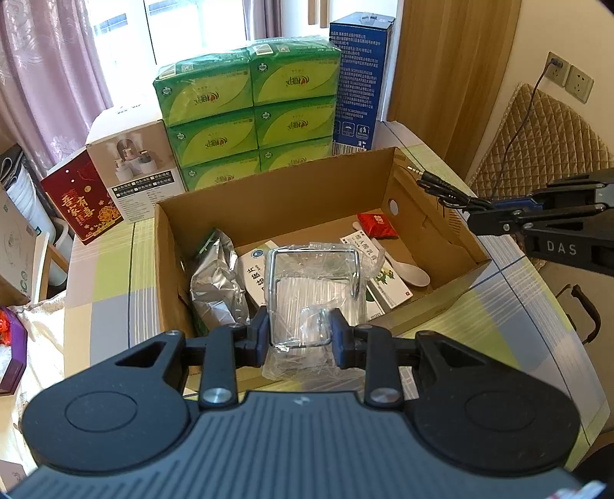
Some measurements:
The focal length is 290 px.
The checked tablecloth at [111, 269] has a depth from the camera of 36.8 cm.
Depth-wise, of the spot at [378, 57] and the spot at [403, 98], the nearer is the spot at [378, 57].
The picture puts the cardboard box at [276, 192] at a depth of 34.4 cm.
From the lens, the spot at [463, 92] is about 67.6 cm away.
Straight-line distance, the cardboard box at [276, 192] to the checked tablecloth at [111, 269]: 27.8 cm.
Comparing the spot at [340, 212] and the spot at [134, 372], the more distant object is the spot at [340, 212].
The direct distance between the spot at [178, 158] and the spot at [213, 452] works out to 37.8 cm.
